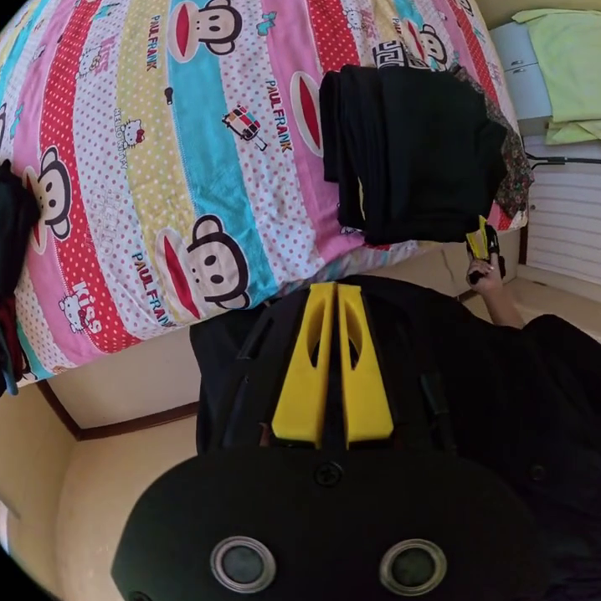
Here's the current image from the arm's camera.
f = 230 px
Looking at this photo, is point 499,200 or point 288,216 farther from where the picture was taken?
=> Point 499,200.
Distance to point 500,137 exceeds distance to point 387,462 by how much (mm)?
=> Roughly 229 mm.
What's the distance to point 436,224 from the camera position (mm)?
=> Roughly 386 mm.
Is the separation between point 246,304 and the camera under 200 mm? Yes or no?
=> No.
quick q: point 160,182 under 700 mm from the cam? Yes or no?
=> Yes.
